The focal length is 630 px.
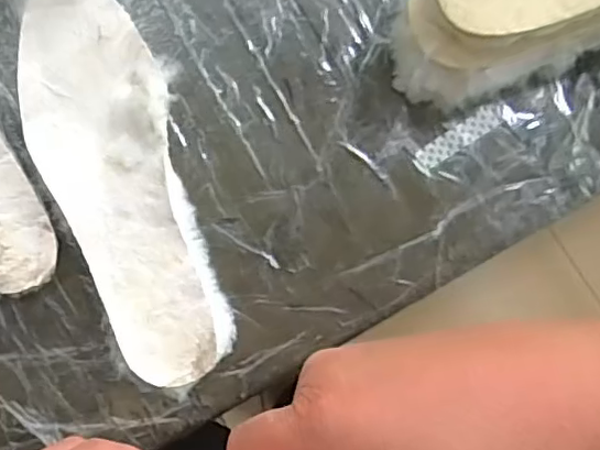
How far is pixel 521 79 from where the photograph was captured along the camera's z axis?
1.434 feet

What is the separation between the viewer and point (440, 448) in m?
0.20

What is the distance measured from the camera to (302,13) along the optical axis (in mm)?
439

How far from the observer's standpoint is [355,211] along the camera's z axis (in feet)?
1.45

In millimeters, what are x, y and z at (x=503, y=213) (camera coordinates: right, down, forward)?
(118, -4, 449)

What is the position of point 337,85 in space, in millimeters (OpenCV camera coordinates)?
(18, -89, 439)

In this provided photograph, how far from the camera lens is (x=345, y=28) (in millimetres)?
440

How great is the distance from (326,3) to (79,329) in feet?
0.89

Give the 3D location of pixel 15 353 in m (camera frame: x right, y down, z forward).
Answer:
(-0.201, 0.092, 0.411)

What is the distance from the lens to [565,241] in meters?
1.26

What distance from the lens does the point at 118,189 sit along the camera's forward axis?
40.6 cm

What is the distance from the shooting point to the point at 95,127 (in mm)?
405

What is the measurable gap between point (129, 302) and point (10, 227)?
0.320 feet

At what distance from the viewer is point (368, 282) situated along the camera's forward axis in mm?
440

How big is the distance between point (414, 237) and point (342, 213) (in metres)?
0.05
